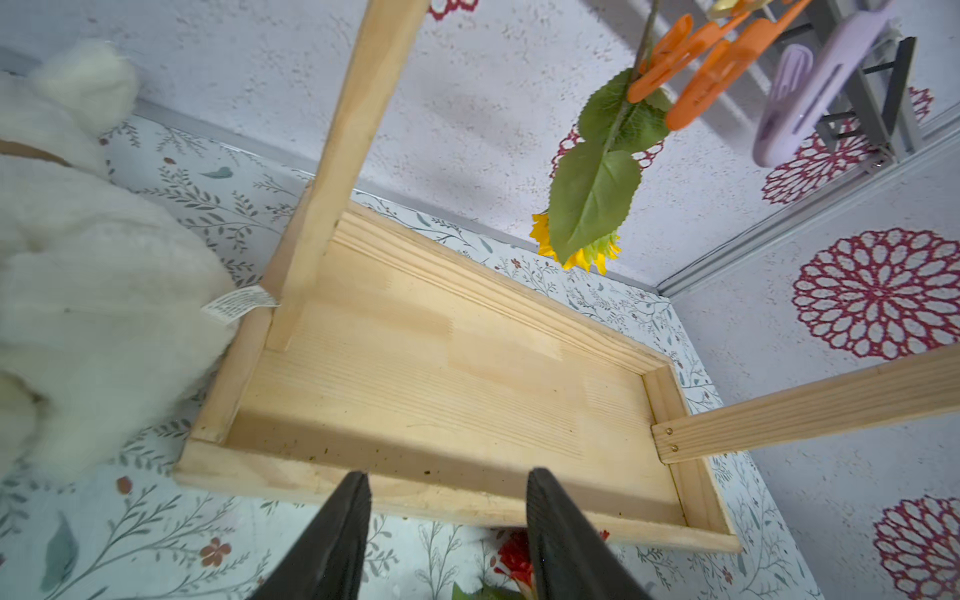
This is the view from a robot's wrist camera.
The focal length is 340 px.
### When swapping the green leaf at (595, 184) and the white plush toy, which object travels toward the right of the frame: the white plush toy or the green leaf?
the white plush toy

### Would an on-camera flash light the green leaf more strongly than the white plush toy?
no

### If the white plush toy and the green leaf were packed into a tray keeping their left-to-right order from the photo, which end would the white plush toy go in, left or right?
left

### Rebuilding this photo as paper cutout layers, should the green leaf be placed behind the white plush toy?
yes

